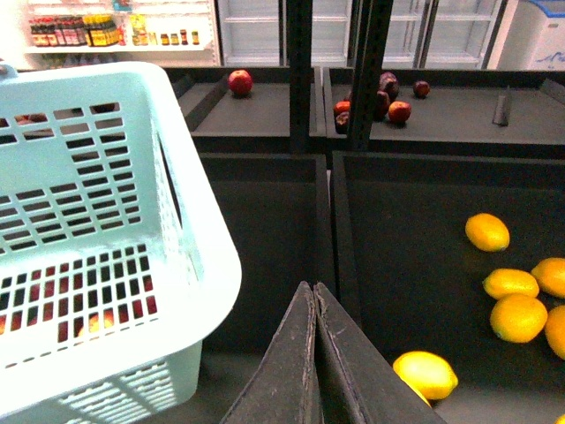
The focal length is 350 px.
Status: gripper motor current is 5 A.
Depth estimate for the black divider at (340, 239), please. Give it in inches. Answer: Roughly 25 in
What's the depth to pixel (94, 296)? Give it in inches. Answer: Roughly 15 in
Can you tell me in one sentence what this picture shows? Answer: A pale green plastic basket sits beside dark display bins holding a few yellow and red fruits, with shelves behind them.
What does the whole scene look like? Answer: It looks like a shop-style produce display with dark compartments, some holding yellow fruit and others red fruit. A pale green basket with slotted sides takes up the left side, and a dark pointed gripper reaches in from the bottom. Behind the display are white shelves, with rows of small colourful bottles or jars at the upper left.
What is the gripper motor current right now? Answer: 5 A
